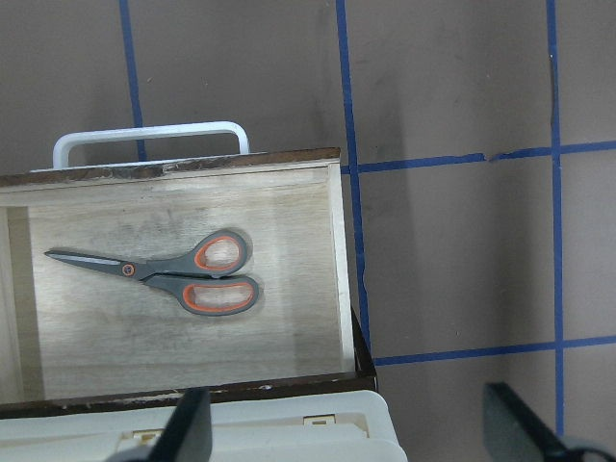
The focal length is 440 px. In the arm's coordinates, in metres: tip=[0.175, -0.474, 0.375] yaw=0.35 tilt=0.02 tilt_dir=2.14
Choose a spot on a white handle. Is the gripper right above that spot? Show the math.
White handle: at (71, 140)
Going straight down, the gripper lands at: (325, 274)
Offset right in the image ≈ -0.220 m
Offset up in the image ≈ 0.125 m
Image right, in the arm's axes = (cos(yaw), sin(yaw)) = (cos(0.35), sin(0.35)) = (0.939, 0.343)
Image up, in the arm's axes = (-sin(yaw), cos(yaw)) = (-0.343, 0.939)
Move = offset right × image right + offset up × image up = -0.220 × (0.939, 0.343) + 0.125 × (-0.343, 0.939) = (-0.249, 0.042) m
New position = tip + move = (0.175, -0.474) + (-0.249, 0.042) = (-0.074, -0.432) m
Length of the move = √((-0.249)² + 0.042²) = 0.253 m
Lined up (within 0.02 m)? 0.253 ≥ 0.02, so no
